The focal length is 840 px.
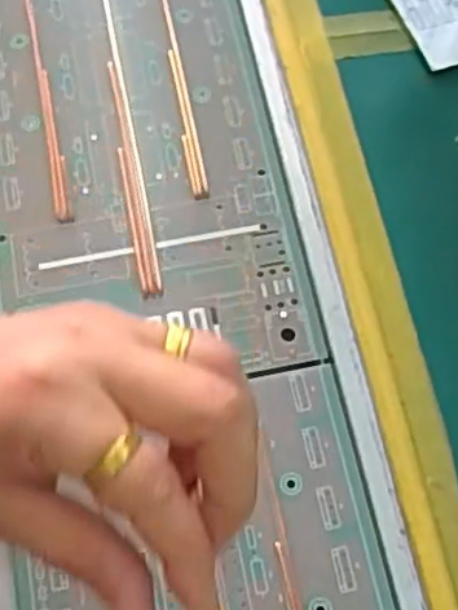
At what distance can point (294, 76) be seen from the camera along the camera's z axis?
38.0 cm

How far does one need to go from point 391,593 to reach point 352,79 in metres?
0.222

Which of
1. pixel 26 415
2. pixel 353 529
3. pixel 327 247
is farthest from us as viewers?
pixel 327 247

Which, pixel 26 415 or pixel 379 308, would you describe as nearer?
pixel 26 415

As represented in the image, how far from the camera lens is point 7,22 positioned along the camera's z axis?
40.3cm

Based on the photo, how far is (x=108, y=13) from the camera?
401 mm

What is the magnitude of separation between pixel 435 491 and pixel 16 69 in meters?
0.266

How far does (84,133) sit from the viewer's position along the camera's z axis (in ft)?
1.250

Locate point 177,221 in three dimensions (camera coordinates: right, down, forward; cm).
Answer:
(-2.2, -3.7, 36.4)

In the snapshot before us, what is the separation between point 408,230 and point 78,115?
159 mm

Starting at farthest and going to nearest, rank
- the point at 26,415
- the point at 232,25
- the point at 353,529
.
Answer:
1. the point at 232,25
2. the point at 353,529
3. the point at 26,415

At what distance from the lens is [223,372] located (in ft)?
0.759

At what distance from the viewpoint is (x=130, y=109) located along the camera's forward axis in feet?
1.265

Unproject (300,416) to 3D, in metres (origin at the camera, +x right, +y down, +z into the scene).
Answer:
(0.029, 0.045, 0.337)

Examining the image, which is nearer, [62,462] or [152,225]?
[62,462]

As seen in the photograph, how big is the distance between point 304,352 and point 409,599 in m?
0.102

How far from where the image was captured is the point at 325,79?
38.0 cm

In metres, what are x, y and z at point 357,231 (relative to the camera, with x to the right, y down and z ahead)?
(0.055, -0.032, 0.357)

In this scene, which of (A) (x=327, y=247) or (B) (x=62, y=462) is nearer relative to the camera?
(B) (x=62, y=462)

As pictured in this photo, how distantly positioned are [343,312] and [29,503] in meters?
0.164

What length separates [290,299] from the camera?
0.353m

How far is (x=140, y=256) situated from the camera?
359mm

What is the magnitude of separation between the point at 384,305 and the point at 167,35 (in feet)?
0.560
